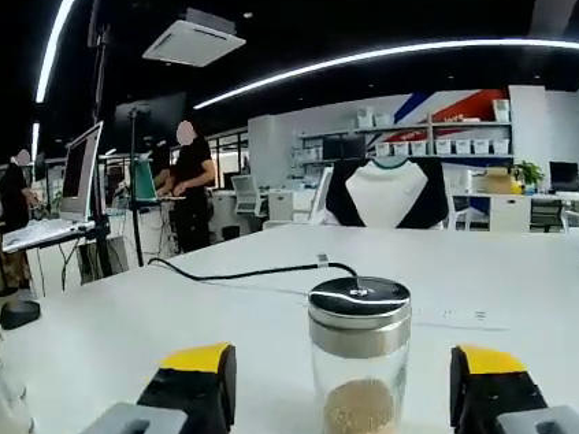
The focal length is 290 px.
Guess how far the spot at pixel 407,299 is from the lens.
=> Estimated at 5.1 in.
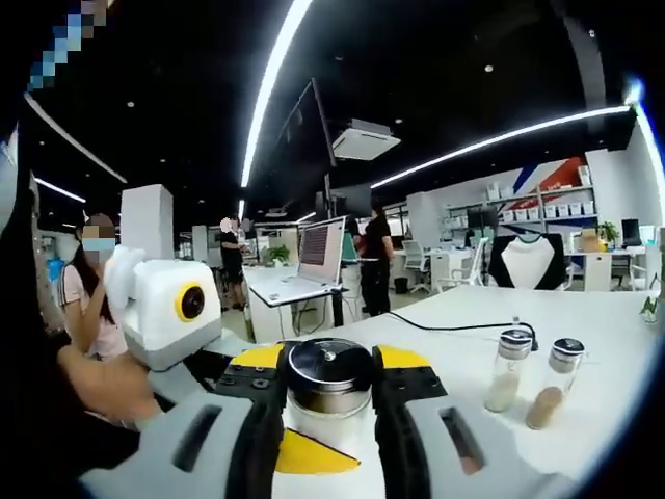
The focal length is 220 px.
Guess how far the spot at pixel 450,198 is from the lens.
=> Estimated at 204.0 in.
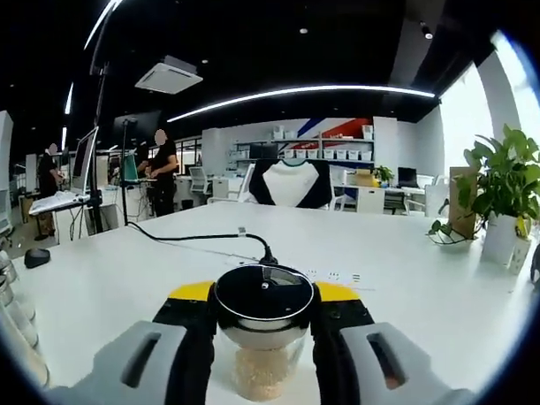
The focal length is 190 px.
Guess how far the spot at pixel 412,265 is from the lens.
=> Estimated at 11.8 in.
